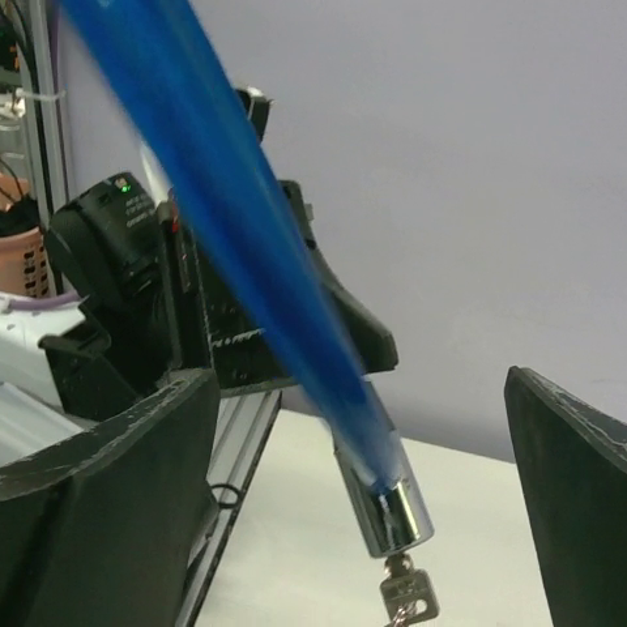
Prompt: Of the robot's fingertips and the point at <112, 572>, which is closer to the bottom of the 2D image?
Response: the point at <112, 572>

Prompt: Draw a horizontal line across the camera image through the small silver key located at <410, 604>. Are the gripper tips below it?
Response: no

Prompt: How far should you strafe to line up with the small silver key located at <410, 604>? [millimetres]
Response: 16 mm right

